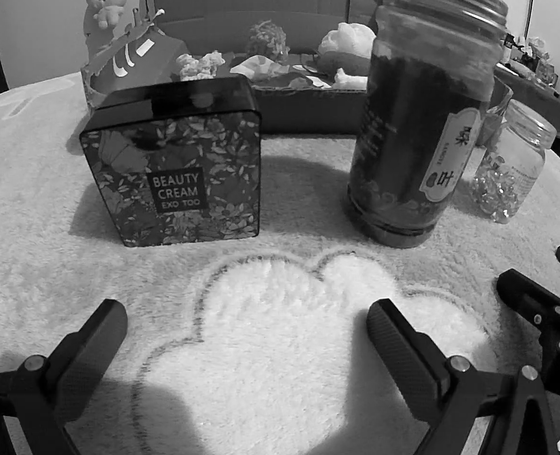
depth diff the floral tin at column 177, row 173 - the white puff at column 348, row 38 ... -7.3 inches
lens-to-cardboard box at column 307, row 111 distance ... 7.3 inches
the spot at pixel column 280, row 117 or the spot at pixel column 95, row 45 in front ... The spot at pixel column 280, row 117
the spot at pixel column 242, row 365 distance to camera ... 3.8 inches
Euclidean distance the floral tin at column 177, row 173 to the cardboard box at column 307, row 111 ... 4.5 inches
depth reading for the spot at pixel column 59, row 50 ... 33.4 inches
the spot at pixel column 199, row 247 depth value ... 5.2 inches
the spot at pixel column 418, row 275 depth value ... 5.1 inches
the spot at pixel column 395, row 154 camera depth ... 4.4 inches
